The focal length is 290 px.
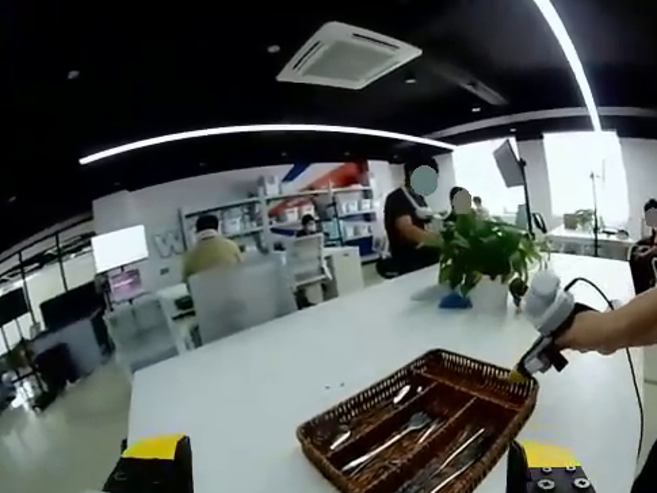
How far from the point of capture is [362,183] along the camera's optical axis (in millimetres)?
5786

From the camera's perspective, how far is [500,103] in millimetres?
3618

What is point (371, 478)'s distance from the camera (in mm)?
285

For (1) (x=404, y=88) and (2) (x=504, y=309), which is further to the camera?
(1) (x=404, y=88)

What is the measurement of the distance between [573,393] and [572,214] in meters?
4.052

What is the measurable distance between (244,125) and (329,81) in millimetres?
1681

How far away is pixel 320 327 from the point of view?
951 mm

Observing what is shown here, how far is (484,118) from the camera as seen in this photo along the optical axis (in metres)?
4.034

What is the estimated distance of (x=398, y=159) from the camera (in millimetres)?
5982

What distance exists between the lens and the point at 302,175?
17.202 feet

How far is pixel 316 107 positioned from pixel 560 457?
4.189 meters

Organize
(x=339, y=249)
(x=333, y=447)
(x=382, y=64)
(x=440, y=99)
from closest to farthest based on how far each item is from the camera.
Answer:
(x=333, y=447)
(x=382, y=64)
(x=339, y=249)
(x=440, y=99)

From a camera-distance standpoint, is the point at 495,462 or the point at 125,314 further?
the point at 125,314

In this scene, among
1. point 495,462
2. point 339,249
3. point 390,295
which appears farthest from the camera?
point 339,249

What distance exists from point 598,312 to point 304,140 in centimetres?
520.4

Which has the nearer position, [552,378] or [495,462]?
[495,462]

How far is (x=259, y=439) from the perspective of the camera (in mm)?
420

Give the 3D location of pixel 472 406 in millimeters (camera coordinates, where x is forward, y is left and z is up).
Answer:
(357, -227, -245)

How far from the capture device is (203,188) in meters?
4.481

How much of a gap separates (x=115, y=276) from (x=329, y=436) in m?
2.828

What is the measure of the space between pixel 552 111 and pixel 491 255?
4.412 meters

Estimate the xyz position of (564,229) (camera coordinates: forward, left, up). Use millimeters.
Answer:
(2961, -3182, 425)

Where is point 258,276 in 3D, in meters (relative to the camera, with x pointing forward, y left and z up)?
(1.298, 0.328, -0.134)
